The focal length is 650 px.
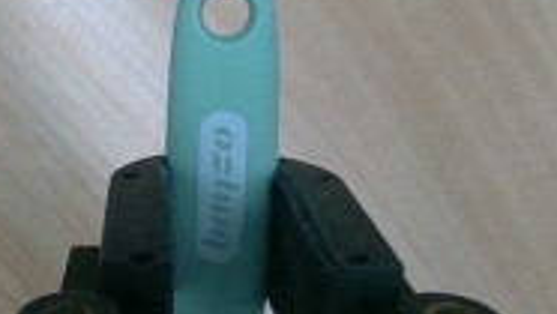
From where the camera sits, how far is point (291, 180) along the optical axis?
9.6 centimetres

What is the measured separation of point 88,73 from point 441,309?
0.163 meters

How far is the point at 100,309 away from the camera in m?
0.068

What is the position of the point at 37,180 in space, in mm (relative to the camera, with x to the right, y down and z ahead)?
(-78, 8, 202)

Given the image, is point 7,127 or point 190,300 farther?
point 7,127

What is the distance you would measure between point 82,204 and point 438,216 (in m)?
0.123

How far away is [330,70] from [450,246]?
0.243ft

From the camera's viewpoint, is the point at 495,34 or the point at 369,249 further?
the point at 495,34

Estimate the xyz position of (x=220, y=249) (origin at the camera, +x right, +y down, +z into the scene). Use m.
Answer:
(-0.009, 0.014, 0.098)

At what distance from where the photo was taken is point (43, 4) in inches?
8.15

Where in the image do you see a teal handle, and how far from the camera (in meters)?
(220, 151), 0.094 meters

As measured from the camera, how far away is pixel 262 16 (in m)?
0.091

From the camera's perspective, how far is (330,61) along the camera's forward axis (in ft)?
0.762

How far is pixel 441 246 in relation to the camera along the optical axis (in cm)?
23.8

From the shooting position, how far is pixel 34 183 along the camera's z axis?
20.2cm

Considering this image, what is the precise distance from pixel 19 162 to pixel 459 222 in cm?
15.2

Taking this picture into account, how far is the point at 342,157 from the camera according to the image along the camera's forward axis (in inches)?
9.08

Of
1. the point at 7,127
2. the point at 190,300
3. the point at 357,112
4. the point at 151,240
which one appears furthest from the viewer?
the point at 357,112
